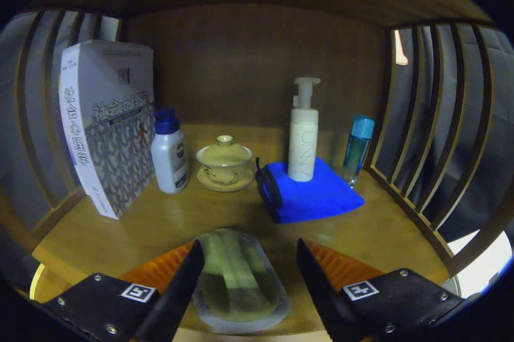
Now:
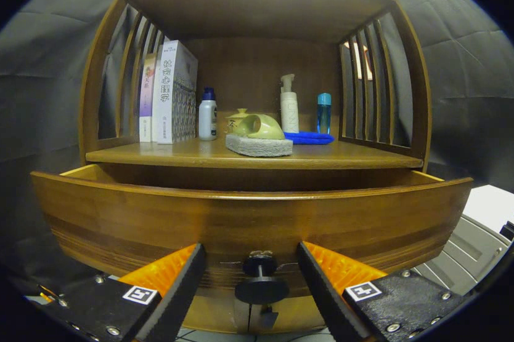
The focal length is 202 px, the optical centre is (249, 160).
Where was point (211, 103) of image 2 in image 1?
[169, 140]
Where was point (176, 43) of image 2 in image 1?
[78, 49]
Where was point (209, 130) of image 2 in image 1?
[172, 181]
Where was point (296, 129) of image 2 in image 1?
[309, 171]
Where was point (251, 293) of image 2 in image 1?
moved
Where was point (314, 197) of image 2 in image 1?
out of view
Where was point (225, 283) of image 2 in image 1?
out of view
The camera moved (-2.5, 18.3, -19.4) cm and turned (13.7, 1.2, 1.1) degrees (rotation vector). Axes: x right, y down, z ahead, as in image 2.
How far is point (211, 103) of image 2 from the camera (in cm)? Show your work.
Same point in image 1: (169, 140)
Lens distortion: too large to triangulate
Depth ~ 43.8 cm
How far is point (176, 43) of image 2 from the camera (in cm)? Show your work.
Same point in image 1: (78, 49)
Lens distortion: too large to triangulate
Depth ~ 33.1 cm
